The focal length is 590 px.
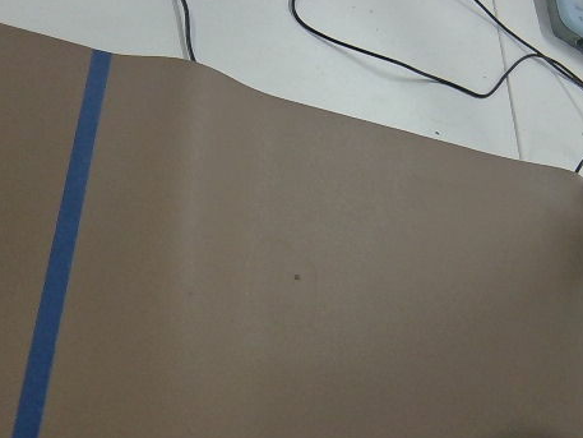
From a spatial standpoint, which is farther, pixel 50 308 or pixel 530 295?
pixel 530 295

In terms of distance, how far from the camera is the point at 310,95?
1.707 ft

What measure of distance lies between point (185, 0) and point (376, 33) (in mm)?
190

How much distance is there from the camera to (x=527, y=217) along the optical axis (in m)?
0.411

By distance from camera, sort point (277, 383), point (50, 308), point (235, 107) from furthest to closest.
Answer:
point (235, 107)
point (277, 383)
point (50, 308)

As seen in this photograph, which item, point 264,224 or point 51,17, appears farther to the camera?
point 51,17

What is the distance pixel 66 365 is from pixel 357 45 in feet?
1.357

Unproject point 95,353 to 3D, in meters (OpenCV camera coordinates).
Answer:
(-0.089, 0.061, 0.271)

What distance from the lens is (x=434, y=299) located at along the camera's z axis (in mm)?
354

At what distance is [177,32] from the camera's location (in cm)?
49.2

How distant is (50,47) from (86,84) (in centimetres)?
2.8

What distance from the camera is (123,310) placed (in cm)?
28.3

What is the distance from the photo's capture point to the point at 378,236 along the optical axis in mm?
356

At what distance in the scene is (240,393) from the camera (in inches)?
11.37

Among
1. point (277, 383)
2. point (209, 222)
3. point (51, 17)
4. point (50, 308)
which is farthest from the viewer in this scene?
point (51, 17)

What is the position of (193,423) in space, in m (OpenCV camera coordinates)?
(-0.045, 0.094, 0.275)

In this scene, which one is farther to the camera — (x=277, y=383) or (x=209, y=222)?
(x=209, y=222)

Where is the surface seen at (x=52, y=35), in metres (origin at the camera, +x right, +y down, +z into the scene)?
(-0.178, -0.138, 0.447)

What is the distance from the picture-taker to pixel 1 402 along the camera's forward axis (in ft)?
0.819

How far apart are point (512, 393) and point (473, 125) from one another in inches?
12.25

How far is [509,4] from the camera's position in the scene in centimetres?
68.9

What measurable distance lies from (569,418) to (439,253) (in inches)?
4.96

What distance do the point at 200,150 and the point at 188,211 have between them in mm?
39
